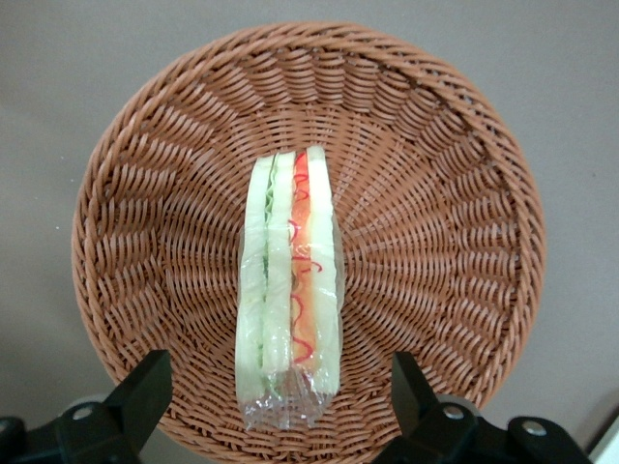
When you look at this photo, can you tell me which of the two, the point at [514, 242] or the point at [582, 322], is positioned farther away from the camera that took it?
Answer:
point at [582, 322]
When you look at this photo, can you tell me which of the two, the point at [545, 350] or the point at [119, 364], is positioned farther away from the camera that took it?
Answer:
point at [545, 350]
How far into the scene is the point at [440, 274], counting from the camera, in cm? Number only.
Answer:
27.5
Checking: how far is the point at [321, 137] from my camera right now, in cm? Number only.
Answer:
26.2
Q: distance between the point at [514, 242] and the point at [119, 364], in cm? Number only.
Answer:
26.5
